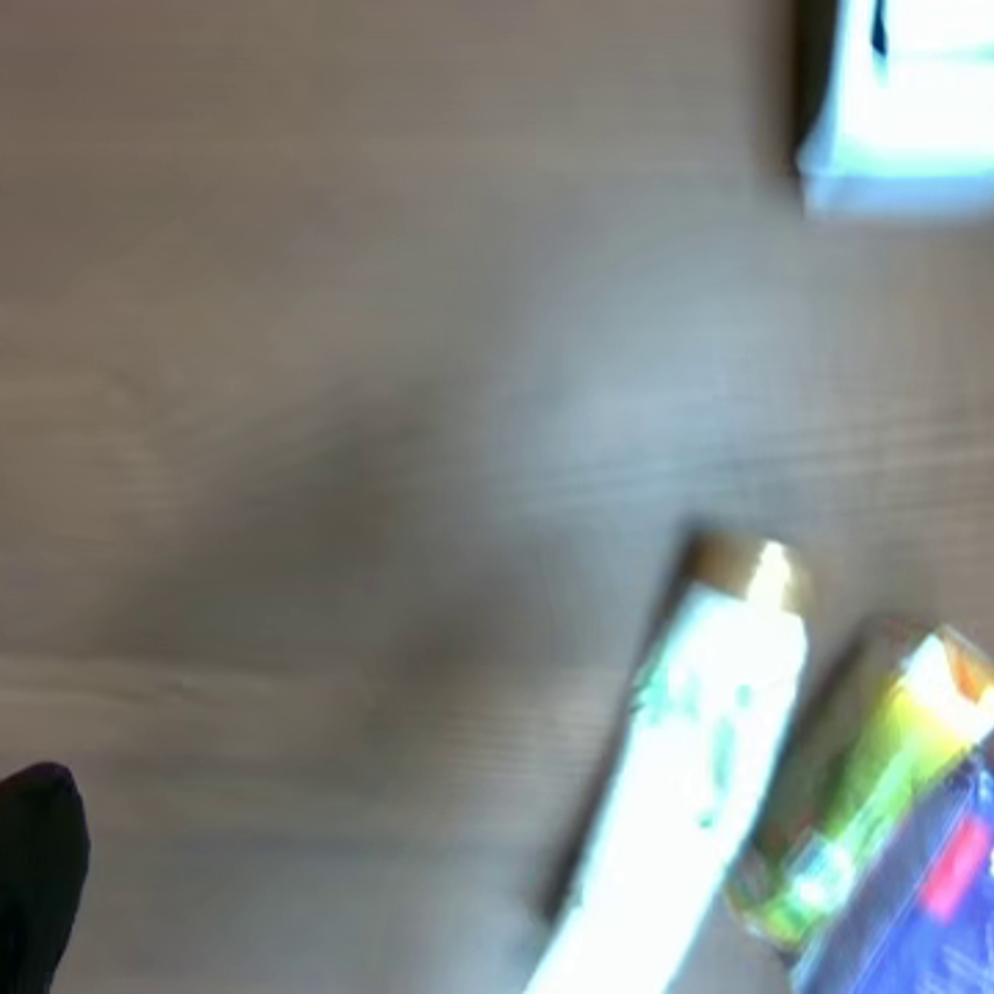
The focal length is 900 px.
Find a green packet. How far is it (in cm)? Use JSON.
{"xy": [912, 713], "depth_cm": 33.0}
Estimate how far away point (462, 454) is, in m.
0.381
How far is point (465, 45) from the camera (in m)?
0.376
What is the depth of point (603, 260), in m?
0.381
